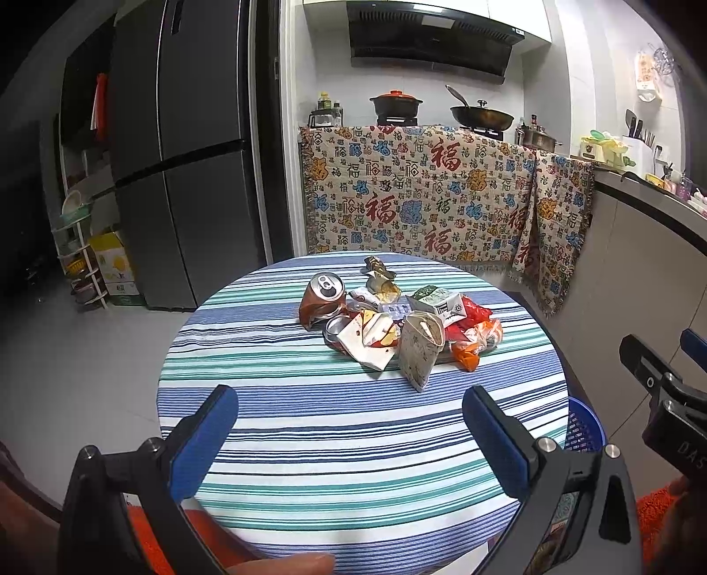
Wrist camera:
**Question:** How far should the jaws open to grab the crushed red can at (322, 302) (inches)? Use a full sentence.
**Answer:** The physical width of the crushed red can at (322, 302) comes out to 2.4 in.

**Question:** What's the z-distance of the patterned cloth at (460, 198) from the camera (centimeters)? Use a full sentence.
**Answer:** The patterned cloth at (460, 198) appears at a camera distance of 92.6 cm.

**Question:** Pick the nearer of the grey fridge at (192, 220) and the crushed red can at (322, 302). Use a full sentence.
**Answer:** Weighing the grey fridge at (192, 220) against the crushed red can at (322, 302) for camera distance, the nearer is the crushed red can.

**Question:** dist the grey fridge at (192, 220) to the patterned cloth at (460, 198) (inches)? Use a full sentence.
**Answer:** The grey fridge at (192, 220) and the patterned cloth at (460, 198) sit about 43.5 in from each other.

